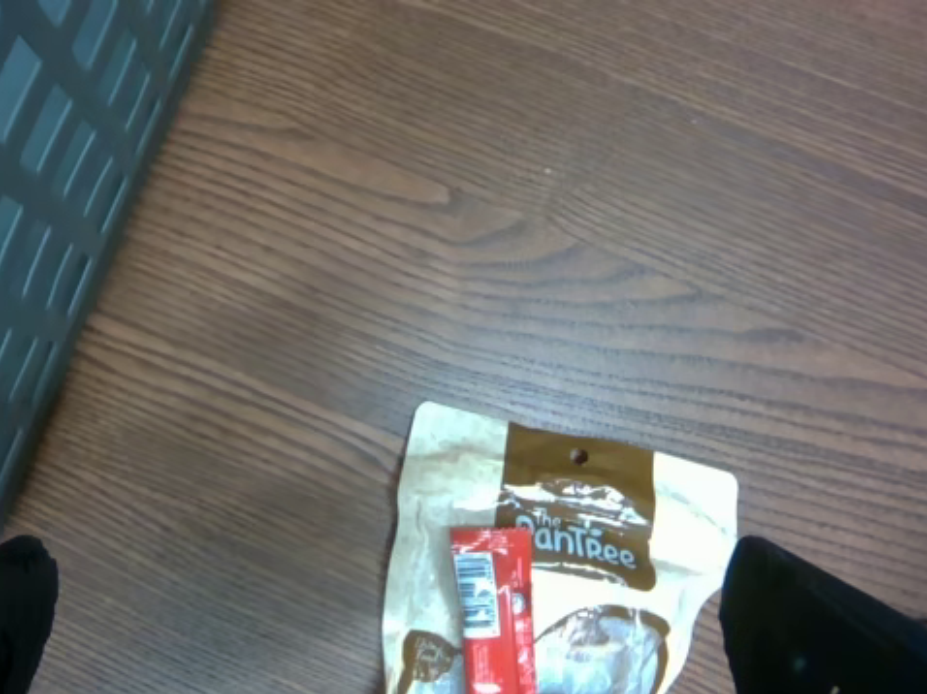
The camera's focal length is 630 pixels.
### Is the gripper more to the left than the red stick pack @ column 489, row 549 is?
Yep.

### Along the gripper's pointing direction, would the red stick pack @ column 489, row 549 lie beyond a 29 cm advance?
Nope.

### distance from fingertips to the snack bag @ column 629, row 512?
About 21.6 cm.

